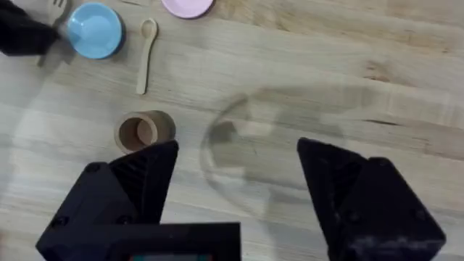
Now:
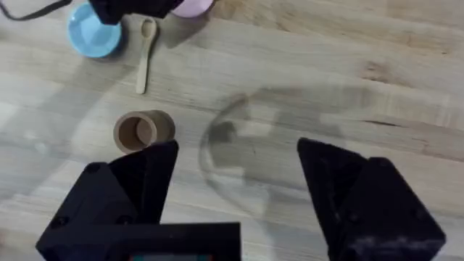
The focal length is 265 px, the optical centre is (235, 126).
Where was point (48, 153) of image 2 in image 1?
[49, 154]
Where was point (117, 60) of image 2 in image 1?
[117, 61]
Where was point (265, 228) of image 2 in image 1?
[266, 228]
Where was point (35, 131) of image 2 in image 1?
[36, 132]
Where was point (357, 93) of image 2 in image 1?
[358, 93]
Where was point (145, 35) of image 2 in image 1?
[145, 36]
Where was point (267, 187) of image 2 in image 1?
[268, 187]
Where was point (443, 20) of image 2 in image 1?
[443, 19]
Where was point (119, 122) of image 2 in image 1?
[120, 122]
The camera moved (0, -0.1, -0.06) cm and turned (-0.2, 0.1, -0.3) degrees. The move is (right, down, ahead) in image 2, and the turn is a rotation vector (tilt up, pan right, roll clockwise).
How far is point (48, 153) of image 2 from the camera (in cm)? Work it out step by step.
In image 1: (49, 154)
Lens distortion: small
Corrected for the turn = (49, 154) rotated by (0.2, -0.1, 0.3) degrees = (48, 152)
Shift in y = 152 - 153 = -1 px, too small to triangulate
Estimated depth ≈ 40.8 cm
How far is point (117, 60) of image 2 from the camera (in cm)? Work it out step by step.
In image 1: (117, 61)
Lens distortion: small
Corrected for the turn = (117, 61) rotated by (0.2, -0.1, 0.3) degrees = (117, 59)
Shift in y = 59 - 60 = -1 px, too small to triangulate
Estimated depth ≈ 39.2 cm
